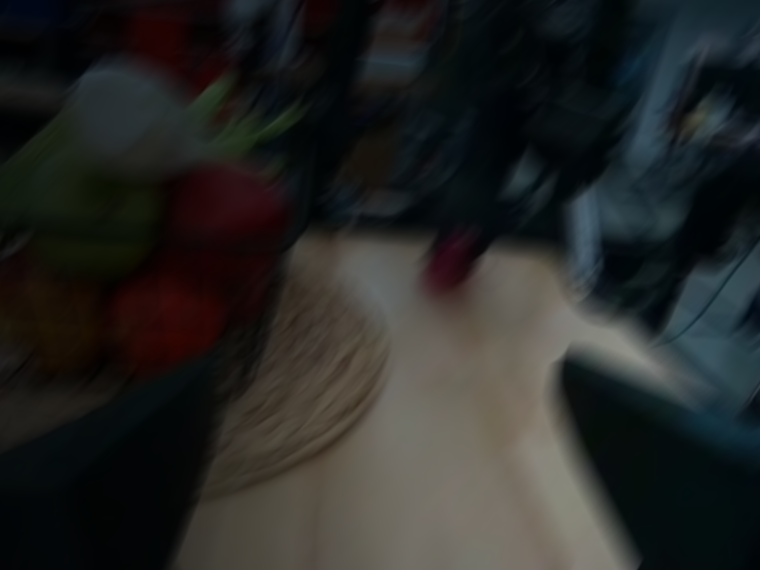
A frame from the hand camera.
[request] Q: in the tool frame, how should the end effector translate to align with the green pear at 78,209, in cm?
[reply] 15.9 centimetres left and 0.2 centimetres up, then it's aligned.
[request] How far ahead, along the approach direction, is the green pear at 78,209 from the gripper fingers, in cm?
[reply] About 17.9 centimetres along the axis.
